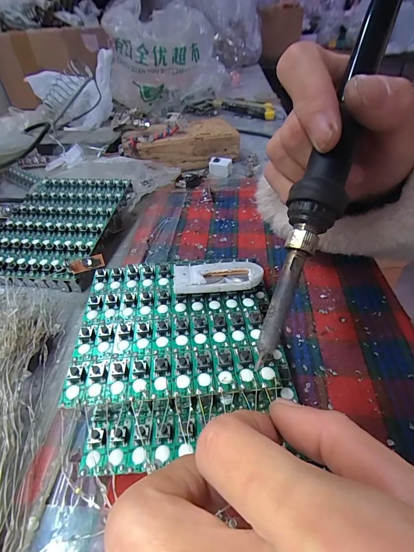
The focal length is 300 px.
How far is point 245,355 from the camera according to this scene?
5.36 inches

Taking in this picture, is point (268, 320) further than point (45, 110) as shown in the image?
No

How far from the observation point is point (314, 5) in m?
1.588

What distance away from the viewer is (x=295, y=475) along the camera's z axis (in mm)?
64

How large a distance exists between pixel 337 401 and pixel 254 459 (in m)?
0.099

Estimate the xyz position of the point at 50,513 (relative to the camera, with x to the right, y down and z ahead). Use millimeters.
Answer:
(-63, 95, 120)

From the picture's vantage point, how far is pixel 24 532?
0.379 ft

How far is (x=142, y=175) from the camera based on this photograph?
0.987ft

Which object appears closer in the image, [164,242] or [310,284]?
[310,284]

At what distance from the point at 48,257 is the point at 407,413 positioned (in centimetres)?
24.7

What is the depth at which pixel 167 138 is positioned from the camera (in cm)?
36.4

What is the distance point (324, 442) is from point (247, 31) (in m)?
1.485

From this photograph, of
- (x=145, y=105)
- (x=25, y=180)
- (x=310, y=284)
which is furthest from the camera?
(x=145, y=105)

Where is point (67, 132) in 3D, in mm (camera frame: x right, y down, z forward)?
(-221, -227, 474)

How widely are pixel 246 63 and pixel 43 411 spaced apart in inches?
52.96

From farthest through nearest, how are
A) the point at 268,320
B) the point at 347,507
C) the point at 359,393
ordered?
the point at 359,393 > the point at 268,320 > the point at 347,507

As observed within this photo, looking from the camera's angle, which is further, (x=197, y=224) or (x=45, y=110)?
(x=45, y=110)

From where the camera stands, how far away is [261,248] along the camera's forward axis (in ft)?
0.826

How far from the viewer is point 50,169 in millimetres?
393

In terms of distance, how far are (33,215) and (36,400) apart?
17.0cm

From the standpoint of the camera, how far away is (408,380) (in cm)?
15.9

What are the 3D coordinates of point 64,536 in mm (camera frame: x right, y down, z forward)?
(-55, 100, 115)

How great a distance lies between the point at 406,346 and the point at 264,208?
14.5 cm
